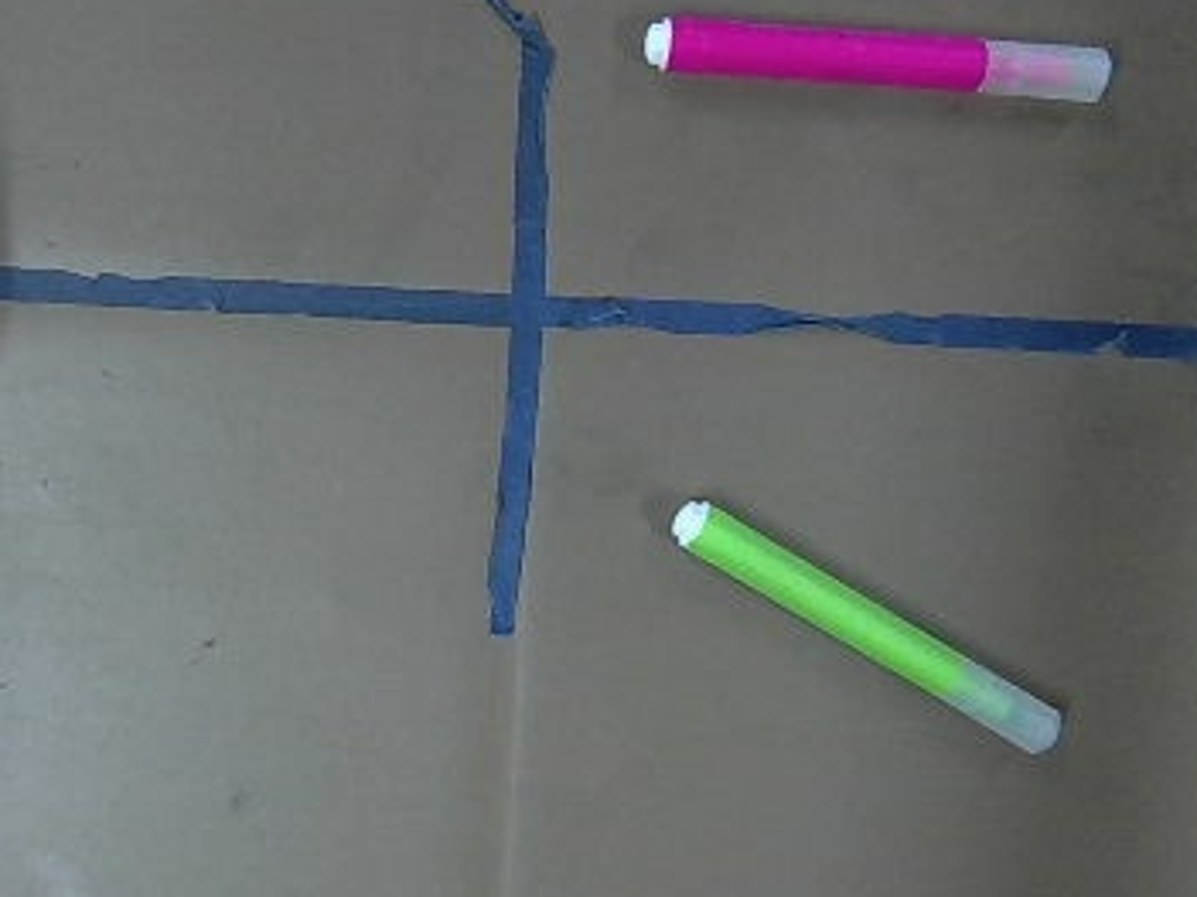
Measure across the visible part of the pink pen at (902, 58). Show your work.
Actual size ~ 13.6 cm
Edges: (645, 41), (1108, 73)
Size in the image = sqrt((1108 - 645)**2 + (73 - 41)**2) = 464 px
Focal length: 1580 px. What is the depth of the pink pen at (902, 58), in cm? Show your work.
Distance = focal length * actual size / size in the image = 1580 * 13.6 / 464 = 46.3 cm
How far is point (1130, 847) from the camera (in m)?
0.498
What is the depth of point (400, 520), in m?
0.490
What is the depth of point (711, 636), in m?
0.493
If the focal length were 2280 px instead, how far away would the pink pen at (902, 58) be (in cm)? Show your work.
Distance = focal length * actual size / size in the image = 2280 * 13.6 / 464 = 66.8 cm
